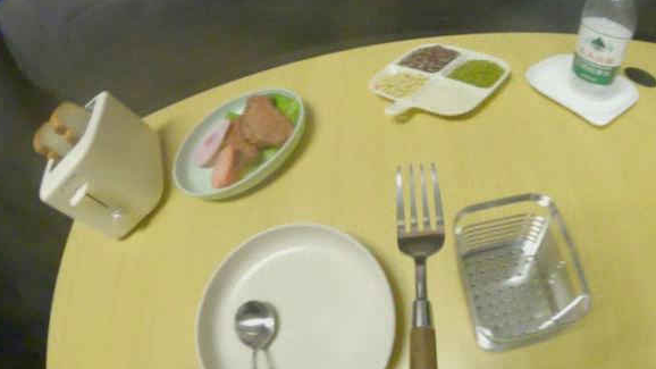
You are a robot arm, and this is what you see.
1. camera to the plate near column 330, row 316 distance pls
In millimetres, please. Just the number.
320
2. Give me the depth of the spoon near column 255, row 361. In millimetres, please. Just the number.
299
3. Looking at this photo, what's the depth of point column 263, row 75? In millimetres, please. Just the number.
699
4. Is it point column 194, row 70 or point column 364, row 134 that's closer to the camera?
point column 364, row 134
